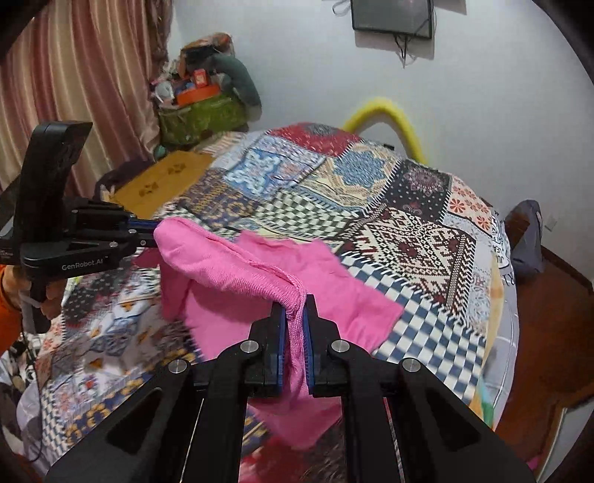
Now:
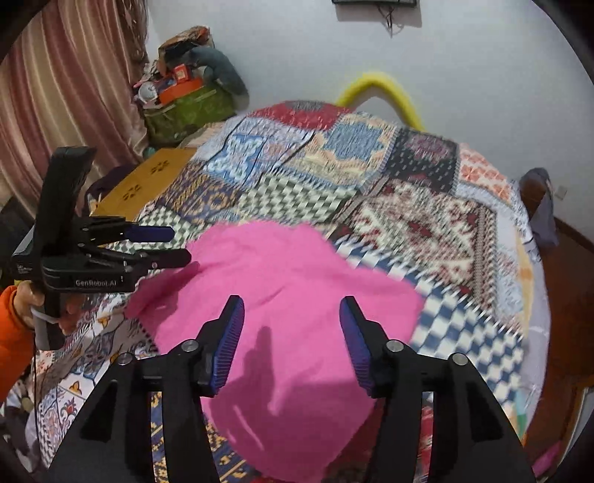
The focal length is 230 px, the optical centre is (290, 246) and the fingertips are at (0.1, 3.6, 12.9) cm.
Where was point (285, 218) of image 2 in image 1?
[299, 231]
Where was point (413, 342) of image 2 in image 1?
[395, 332]
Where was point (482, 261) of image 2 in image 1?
[457, 278]
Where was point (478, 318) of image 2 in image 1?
[448, 320]
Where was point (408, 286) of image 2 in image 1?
[393, 291]
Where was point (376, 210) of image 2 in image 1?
[374, 232]
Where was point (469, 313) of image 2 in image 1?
[440, 315]
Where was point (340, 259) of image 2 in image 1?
[344, 269]
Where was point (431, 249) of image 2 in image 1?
[416, 265]
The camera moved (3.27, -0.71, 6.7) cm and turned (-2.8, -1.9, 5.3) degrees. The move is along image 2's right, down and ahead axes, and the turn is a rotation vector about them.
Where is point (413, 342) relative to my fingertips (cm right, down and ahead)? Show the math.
In image 1: (395, 332)
Lens distortion: too large to triangulate
Depth by eye: about 15.9 cm
Right of the camera: about 10.3 cm
Down from the camera: about 7.9 cm
Offset = (right, down, depth) - fingertips = (10.3, 7.9, 15.9) - (0.1, 3.6, 12.9) = (10.2, 4.3, 3.0) cm
Is that point where the fingertips would close? no
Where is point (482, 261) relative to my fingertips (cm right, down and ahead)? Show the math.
In image 1: (457, 278)
Lens distortion: too large to triangulate
Depth by eye: about 21.1 cm
Right of the camera: about 23.9 cm
Down from the camera: about 1.8 cm
Offset = (right, down, depth) - fingertips = (23.9, 1.8, 21.1) - (0.1, 3.6, 12.9) = (23.8, -1.8, 8.2) cm
Is that point where the fingertips would close? no
